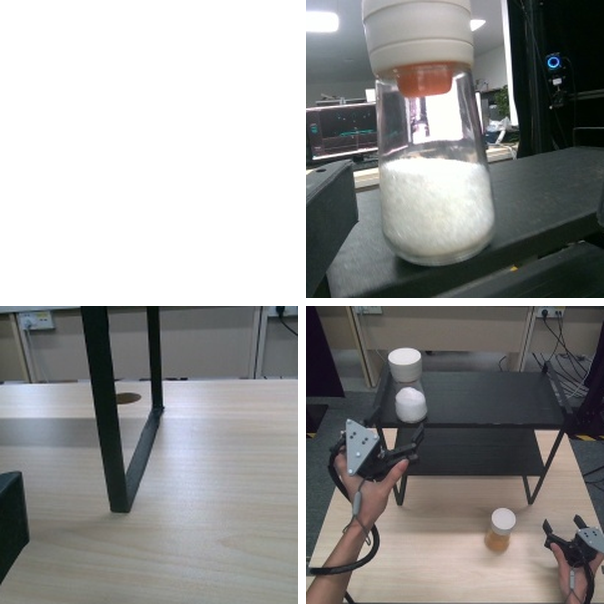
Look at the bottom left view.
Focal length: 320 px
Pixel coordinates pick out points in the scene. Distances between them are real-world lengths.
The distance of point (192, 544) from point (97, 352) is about 14.2cm.
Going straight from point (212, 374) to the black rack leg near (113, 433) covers 144.0cm.
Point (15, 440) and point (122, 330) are 123.5cm apart.
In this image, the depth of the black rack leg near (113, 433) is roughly 22.4cm.
